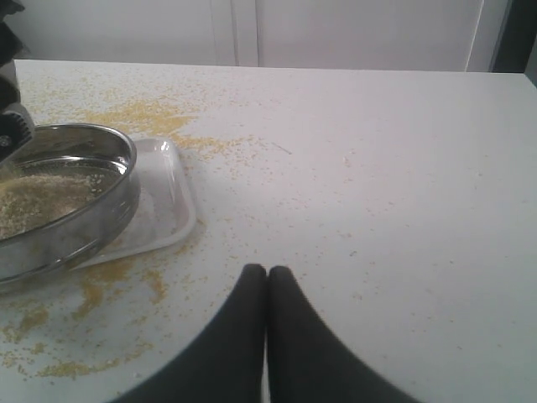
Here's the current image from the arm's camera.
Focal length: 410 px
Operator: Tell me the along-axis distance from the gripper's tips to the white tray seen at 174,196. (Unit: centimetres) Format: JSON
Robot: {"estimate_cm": 29.1}
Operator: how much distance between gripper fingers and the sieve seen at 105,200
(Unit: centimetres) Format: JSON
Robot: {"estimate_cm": 24.8}
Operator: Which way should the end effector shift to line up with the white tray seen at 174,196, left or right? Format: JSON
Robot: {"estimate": "left"}
